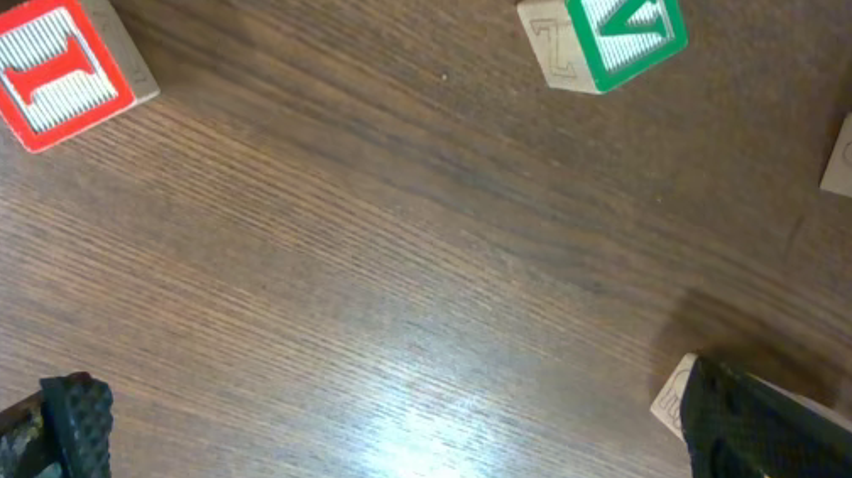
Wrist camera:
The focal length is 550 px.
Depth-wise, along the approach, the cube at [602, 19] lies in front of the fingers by 8.5 cm.
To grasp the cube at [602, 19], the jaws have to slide right.
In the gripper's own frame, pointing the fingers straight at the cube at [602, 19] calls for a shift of 6.1 cm right and 5.3 cm up.
